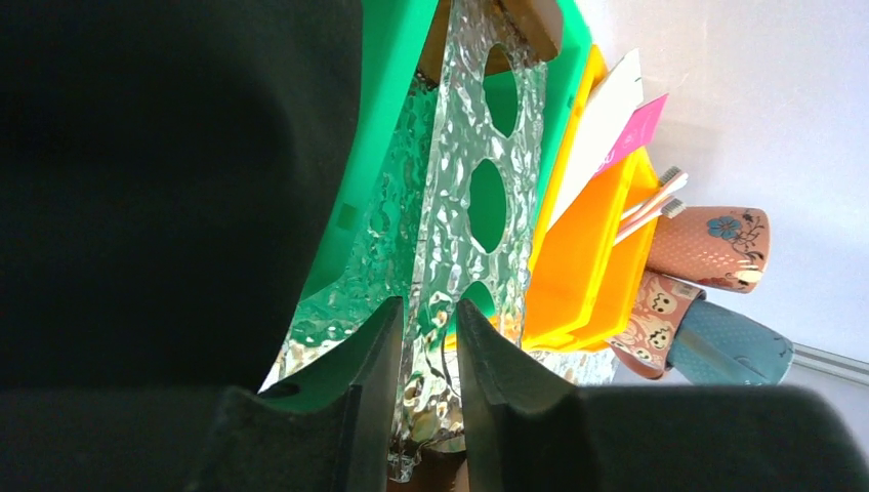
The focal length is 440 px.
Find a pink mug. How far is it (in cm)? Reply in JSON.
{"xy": [710, 243], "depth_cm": 40.1}
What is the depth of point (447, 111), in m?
0.14
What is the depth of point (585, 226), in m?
0.32
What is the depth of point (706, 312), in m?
0.40
